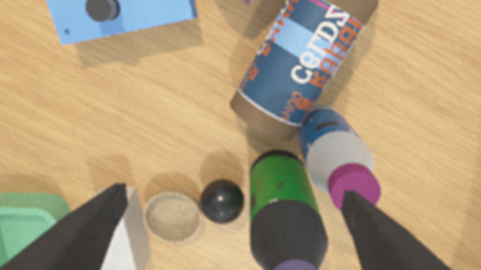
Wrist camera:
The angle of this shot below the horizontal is 70°.
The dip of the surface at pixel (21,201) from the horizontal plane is 88°.
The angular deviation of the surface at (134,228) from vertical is 0°.
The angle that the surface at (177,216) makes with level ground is 0°.
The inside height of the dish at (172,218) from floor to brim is 15 mm.
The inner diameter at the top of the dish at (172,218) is 53 mm.
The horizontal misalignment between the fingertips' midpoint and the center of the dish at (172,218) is 134 mm.
